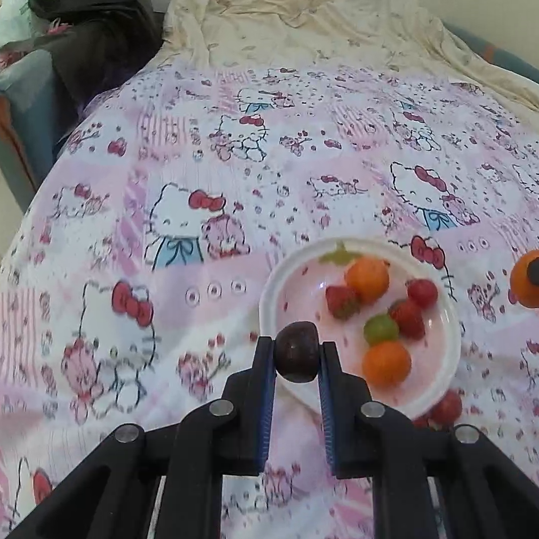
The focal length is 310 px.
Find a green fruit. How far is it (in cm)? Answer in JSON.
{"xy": [381, 328], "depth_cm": 27.4}
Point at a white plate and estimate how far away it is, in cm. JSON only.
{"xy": [291, 296], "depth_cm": 30.0}
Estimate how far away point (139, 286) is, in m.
0.264
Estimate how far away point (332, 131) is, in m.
0.483
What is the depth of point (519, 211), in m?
0.412
